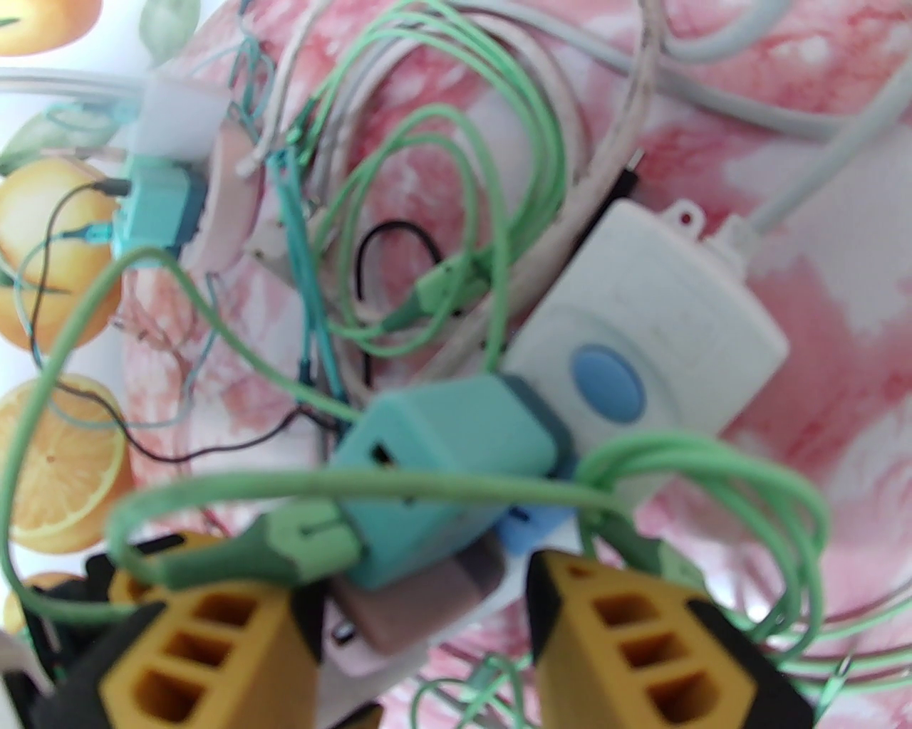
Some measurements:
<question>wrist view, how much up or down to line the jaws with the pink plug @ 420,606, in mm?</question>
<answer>Viewed through the wrist-mounted camera, the pink plug @ 420,606 is displaced vertically from the gripper's boresight by 10 millimeters down.</answer>
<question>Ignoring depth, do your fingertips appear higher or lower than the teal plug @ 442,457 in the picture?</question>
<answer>In the picture, the fingertips appear lower than the teal plug @ 442,457.</answer>
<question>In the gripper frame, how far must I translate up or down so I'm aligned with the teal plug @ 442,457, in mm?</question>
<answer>In the gripper frame, the vertical correction needed to align with the teal plug @ 442,457 is 33 millimeters up.</answer>
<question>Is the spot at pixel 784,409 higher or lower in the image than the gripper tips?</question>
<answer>In the image, the spot at pixel 784,409 appears higher than the gripper tips.</answer>
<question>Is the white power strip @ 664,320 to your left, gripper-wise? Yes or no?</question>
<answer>No</answer>
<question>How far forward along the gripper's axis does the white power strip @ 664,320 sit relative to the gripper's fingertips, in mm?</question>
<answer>The forward distance from the fingertips along the tool axis to the white power strip @ 664,320 is 19 millimeters.</answer>
